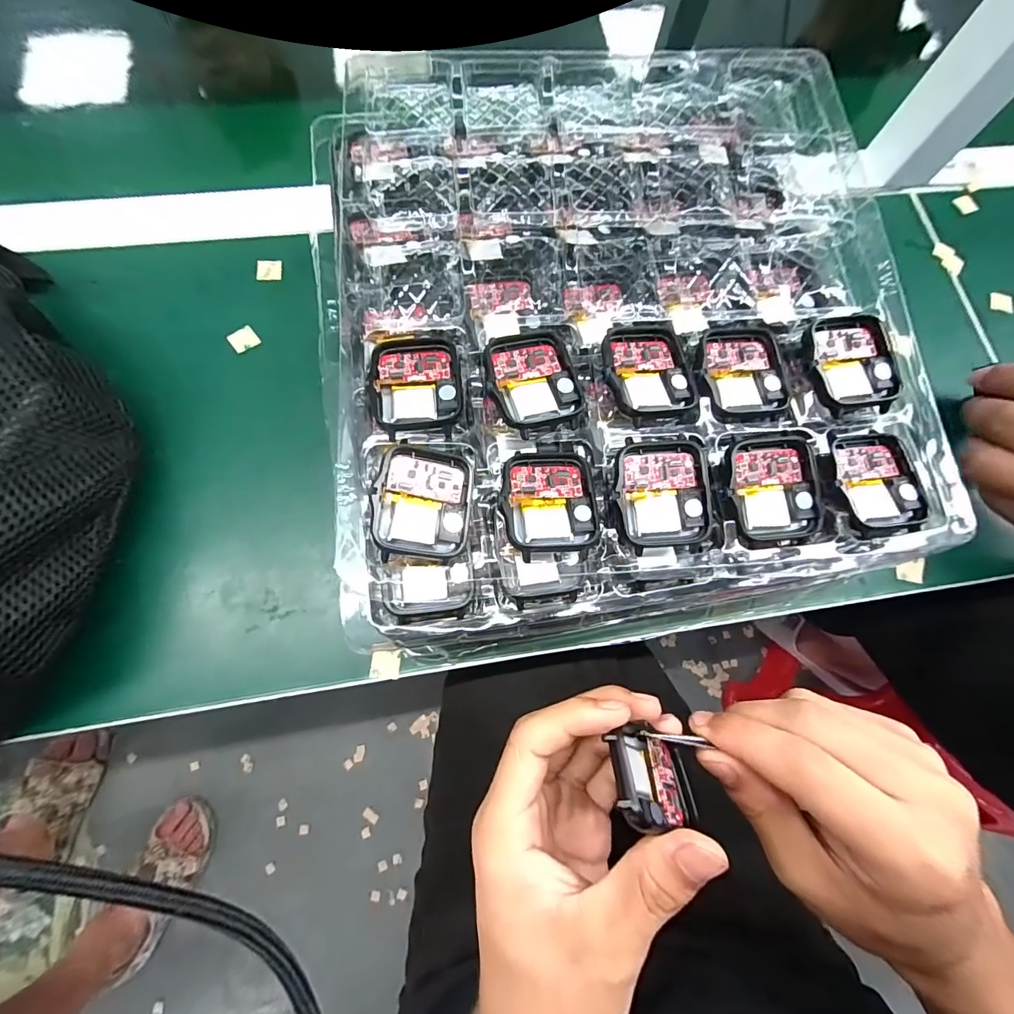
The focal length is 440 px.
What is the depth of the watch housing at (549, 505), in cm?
18.0
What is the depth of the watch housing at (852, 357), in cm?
20.1
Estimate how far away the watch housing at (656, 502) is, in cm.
18.0
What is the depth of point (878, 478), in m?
0.192
